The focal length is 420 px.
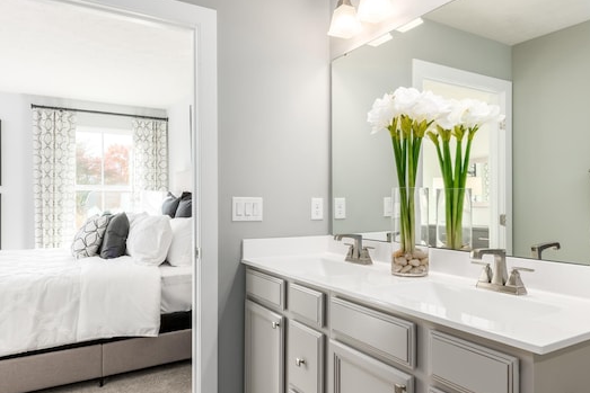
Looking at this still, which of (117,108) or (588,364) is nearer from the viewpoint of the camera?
(588,364)

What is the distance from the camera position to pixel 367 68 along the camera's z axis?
87.1 inches

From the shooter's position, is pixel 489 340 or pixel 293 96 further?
pixel 293 96

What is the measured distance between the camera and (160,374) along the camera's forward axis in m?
2.95

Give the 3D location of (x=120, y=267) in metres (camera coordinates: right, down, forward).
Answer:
(-1.24, 0.51, 3.01)

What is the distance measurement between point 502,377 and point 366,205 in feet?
4.43

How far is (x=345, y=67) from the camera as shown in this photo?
92.3 inches

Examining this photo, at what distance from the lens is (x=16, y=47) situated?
3.59 meters

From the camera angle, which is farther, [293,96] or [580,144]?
[293,96]

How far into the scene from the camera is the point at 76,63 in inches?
157

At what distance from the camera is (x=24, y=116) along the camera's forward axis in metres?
5.12

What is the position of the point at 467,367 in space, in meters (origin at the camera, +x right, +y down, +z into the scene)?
(0.43, 0.42, 1.02)

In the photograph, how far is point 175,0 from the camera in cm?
201

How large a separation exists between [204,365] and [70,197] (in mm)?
4073

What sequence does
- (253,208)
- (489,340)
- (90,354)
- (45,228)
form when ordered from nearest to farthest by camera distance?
(489,340)
(253,208)
(90,354)
(45,228)

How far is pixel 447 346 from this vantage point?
3.54 ft

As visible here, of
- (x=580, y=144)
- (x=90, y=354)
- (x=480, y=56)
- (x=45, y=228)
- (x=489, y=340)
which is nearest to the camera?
(x=489, y=340)

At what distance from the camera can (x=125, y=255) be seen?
3.55m

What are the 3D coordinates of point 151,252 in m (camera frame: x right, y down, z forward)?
(-1.09, 0.43, 3.22)

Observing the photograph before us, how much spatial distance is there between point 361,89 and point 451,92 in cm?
63

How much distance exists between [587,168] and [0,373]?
10.3 ft

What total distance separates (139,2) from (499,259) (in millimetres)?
1829

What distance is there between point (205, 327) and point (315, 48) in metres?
1.62
